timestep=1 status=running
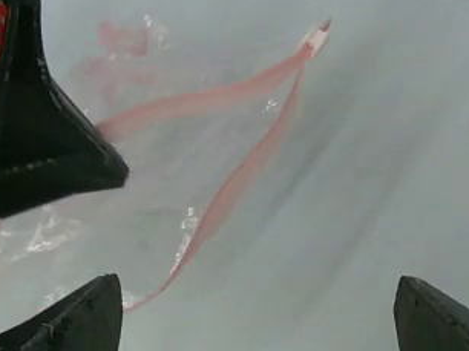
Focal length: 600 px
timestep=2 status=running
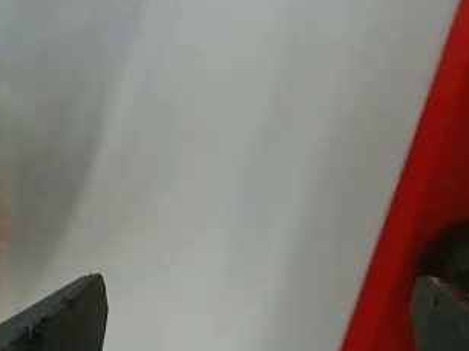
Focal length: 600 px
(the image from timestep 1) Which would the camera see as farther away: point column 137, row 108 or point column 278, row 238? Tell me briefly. Point column 137, row 108 is further.
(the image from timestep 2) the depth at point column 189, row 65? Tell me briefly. Approximately 41.6 centimeters.
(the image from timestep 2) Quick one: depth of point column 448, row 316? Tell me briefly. Approximately 11.8 centimeters.
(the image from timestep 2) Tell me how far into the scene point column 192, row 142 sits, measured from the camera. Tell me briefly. It's roughly 40.4 centimeters from the lens.
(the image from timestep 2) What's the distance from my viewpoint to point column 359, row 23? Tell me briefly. Somewhere near 38.1 centimeters.
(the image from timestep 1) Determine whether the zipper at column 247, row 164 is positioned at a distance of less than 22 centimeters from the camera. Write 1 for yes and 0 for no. 0
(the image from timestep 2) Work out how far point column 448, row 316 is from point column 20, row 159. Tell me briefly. About 39.2 centimeters apart.
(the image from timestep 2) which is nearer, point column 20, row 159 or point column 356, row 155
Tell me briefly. Point column 356, row 155 is closest.
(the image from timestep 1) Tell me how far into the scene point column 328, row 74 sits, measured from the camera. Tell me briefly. I'd say 49.5 centimeters.
